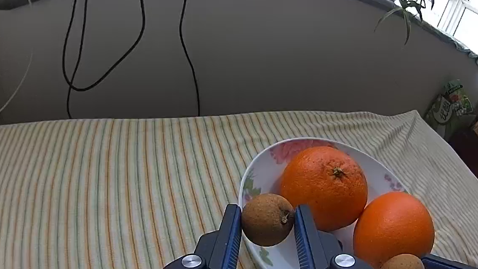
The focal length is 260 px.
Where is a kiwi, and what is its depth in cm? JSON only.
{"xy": [267, 219], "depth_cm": 11.1}
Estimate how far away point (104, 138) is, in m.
0.23
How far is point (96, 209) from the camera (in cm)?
17.2
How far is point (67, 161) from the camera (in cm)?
19.3
